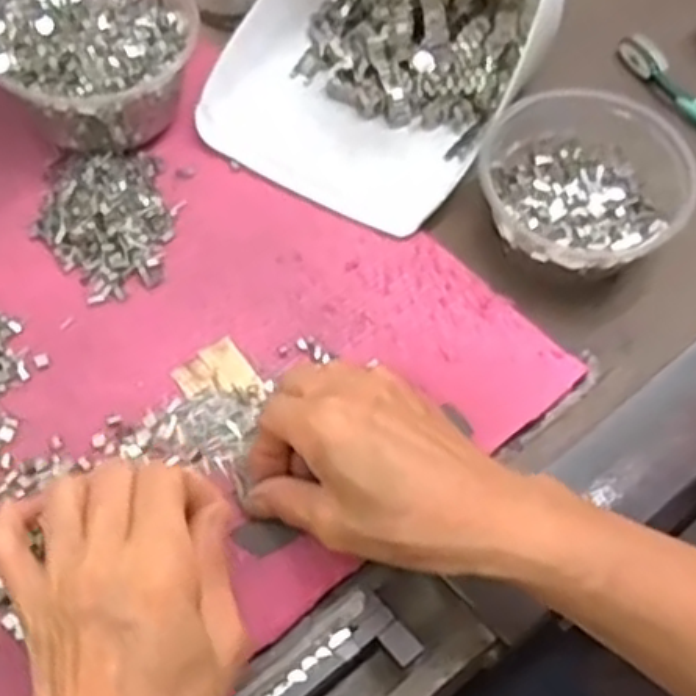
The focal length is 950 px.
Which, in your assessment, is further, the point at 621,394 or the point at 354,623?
the point at 621,394

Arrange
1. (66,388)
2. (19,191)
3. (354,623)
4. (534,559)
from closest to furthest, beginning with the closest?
(534,559)
(354,623)
(66,388)
(19,191)

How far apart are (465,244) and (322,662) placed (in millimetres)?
236

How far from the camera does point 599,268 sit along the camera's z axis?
48.6 cm

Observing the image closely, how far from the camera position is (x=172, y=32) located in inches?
20.64

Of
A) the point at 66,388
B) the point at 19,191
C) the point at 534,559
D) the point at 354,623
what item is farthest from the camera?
the point at 19,191

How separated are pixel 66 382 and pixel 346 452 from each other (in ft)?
0.55

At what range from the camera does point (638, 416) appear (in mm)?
467

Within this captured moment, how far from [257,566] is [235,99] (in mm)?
269

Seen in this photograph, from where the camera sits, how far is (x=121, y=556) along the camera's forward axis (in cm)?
32.1

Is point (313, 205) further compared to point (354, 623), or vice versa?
point (313, 205)

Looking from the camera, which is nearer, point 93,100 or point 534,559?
point 534,559

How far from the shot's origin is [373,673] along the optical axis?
40.6cm

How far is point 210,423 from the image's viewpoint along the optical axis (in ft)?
1.49

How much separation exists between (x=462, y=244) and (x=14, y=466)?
0.832 feet

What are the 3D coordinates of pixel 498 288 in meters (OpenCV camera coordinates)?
(0.077, -0.030, 0.504)

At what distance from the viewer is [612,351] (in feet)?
1.63

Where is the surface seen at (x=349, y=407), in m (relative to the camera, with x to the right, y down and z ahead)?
(0.000, 0.024, 0.380)

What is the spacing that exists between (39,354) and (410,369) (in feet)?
0.61

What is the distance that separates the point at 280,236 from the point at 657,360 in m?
0.21

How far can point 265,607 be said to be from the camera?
0.41 meters

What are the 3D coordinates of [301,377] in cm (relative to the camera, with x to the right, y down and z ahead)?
(-2.1, 1.4, 42.5)

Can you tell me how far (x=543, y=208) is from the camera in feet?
1.71
